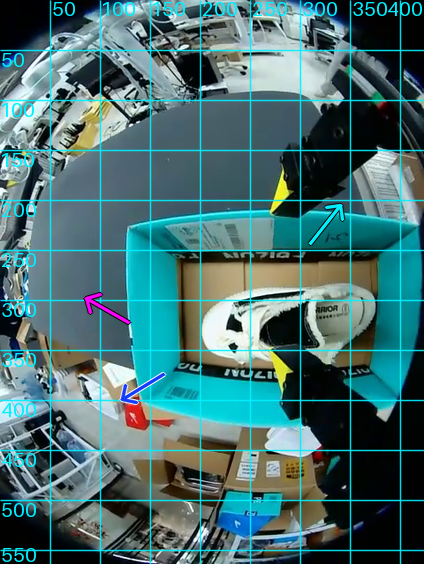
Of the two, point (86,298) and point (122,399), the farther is point (122,399).
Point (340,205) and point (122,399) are 1206 mm apart.
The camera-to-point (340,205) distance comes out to 252 mm.
